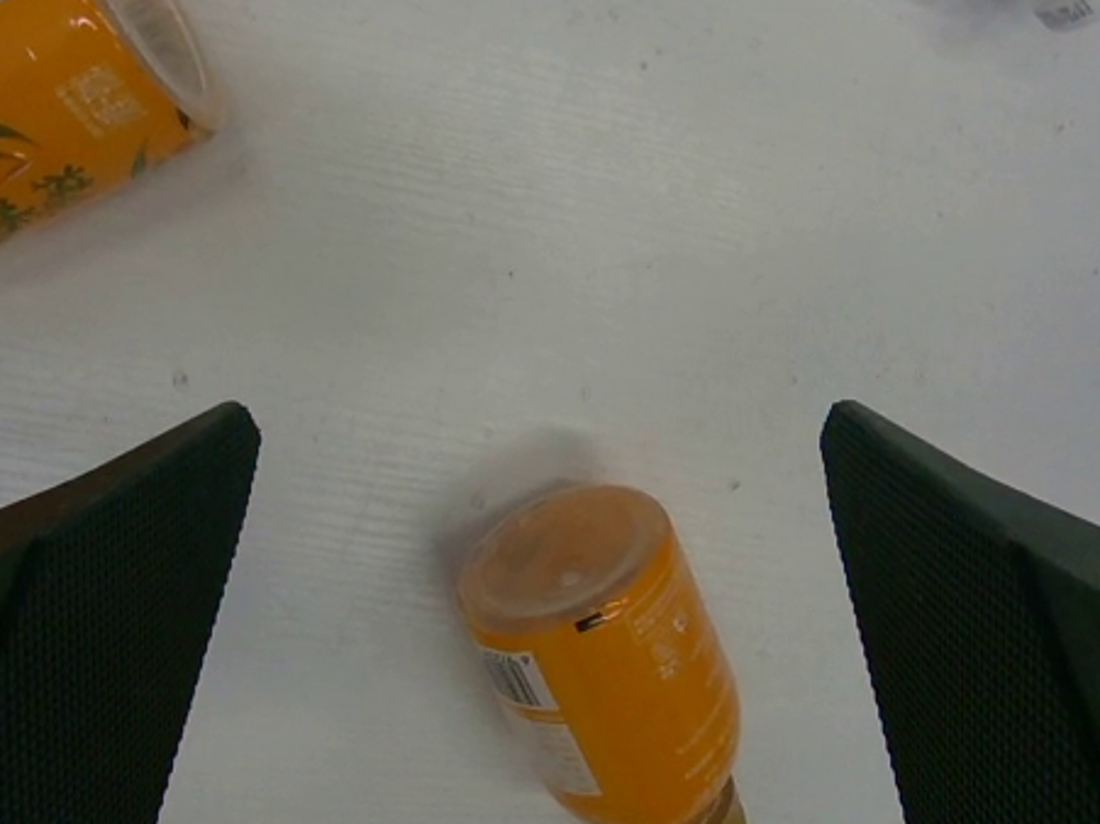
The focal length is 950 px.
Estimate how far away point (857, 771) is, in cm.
33.2
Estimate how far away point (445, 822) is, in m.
0.290
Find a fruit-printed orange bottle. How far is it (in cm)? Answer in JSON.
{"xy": [581, 608], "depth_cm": 23.4}
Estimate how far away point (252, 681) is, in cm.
27.0
